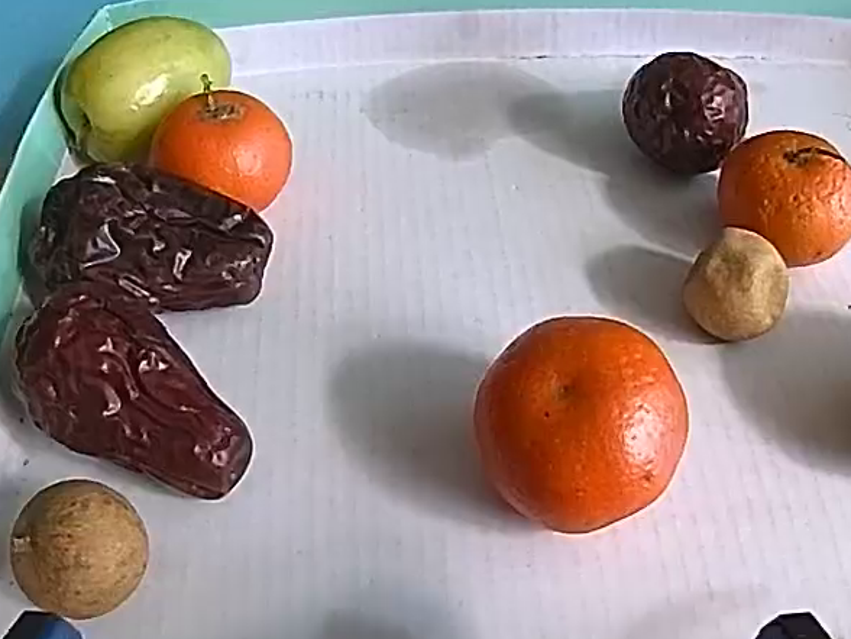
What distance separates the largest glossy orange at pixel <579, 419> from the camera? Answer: 148 millimetres or so.
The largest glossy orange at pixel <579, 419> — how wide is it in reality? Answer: I'd say 38 millimetres.
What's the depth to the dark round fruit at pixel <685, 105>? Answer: It's 212 millimetres away.
